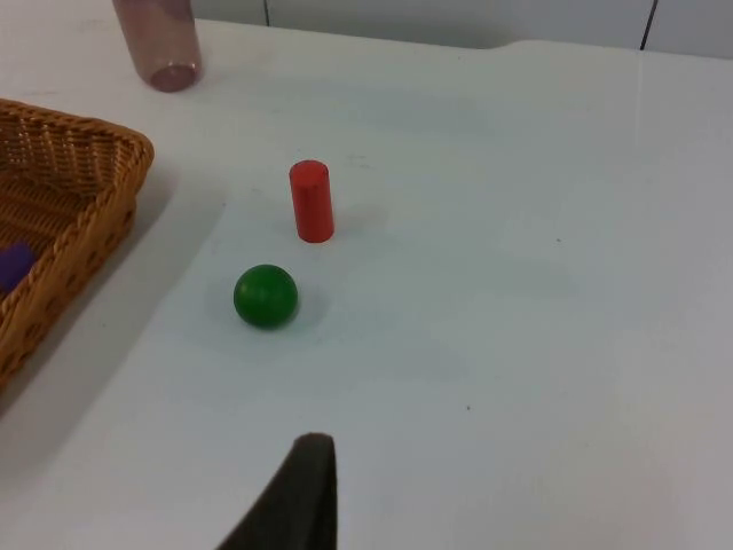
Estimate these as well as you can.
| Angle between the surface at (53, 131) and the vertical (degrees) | 16 degrees |
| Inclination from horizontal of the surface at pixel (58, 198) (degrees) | 3 degrees |
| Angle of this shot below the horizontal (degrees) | 48 degrees |
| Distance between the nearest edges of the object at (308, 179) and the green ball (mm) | 59 mm |
